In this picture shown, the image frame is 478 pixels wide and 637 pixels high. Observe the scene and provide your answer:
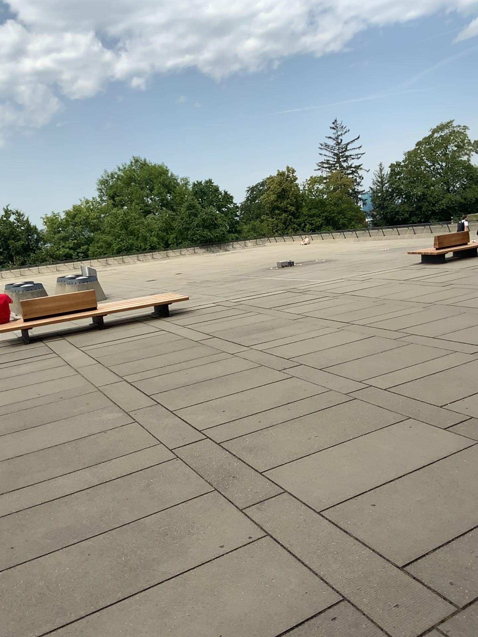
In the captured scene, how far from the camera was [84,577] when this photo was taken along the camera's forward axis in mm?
3203

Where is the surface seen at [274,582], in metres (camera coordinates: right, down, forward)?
(0.19, 1.49, 2.96)

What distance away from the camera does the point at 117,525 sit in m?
3.74

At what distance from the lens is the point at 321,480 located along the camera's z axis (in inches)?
159

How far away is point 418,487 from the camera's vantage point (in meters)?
3.75

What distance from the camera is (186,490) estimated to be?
4.13m

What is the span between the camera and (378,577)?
291 cm

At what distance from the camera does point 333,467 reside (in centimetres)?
423

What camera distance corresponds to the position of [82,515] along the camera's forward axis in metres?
3.90

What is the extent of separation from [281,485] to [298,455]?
1.79 ft

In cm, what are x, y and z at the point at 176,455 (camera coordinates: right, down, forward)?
(-57, 126, 480)

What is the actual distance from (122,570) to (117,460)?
1.62m

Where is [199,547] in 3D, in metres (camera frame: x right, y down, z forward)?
(-0.26, 1.47, 3.37)

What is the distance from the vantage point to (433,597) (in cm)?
273
